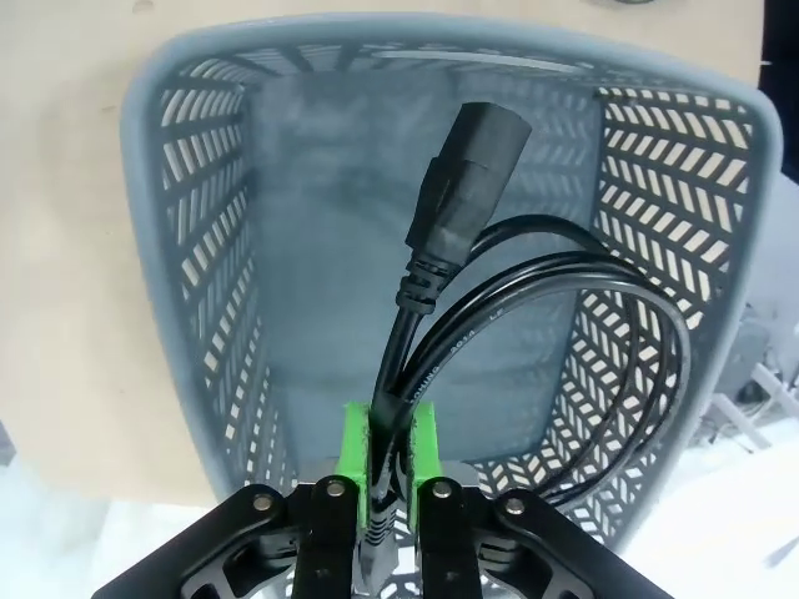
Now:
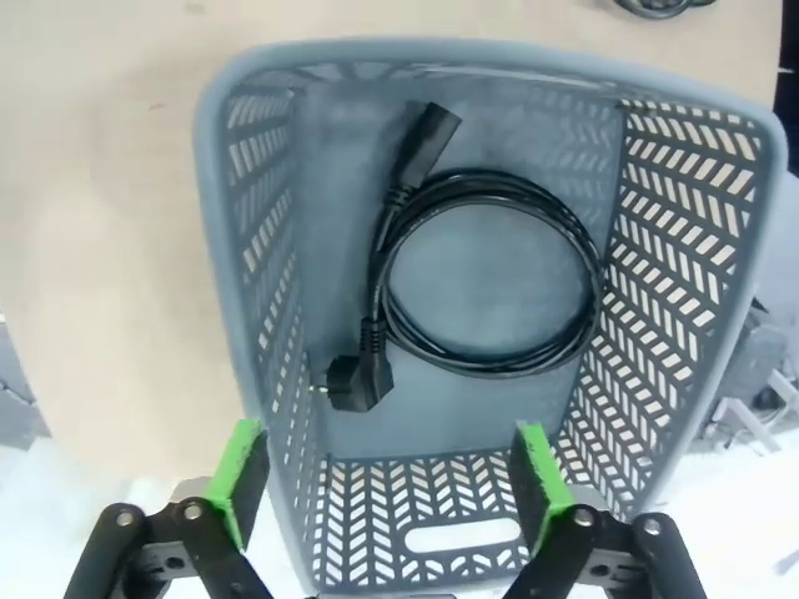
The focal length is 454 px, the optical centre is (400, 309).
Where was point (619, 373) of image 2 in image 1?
[604, 379]
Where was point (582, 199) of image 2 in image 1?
[559, 195]
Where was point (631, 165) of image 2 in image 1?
[610, 158]
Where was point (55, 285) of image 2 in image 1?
[12, 301]
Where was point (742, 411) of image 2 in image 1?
[726, 405]
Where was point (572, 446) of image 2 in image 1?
[556, 455]
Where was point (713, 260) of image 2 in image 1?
[704, 257]
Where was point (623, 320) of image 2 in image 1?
[607, 323]
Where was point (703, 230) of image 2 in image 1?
[692, 225]
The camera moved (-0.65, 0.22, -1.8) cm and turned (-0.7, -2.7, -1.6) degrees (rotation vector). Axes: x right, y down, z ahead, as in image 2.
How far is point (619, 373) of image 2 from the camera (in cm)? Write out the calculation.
In image 1: (604, 379)
Lens distortion: too large to triangulate
Depth by eye ≈ 27.5 cm
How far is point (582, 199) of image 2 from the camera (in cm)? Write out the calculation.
In image 1: (559, 195)
Lens distortion: too large to triangulate
Depth by eye ≈ 26.3 cm
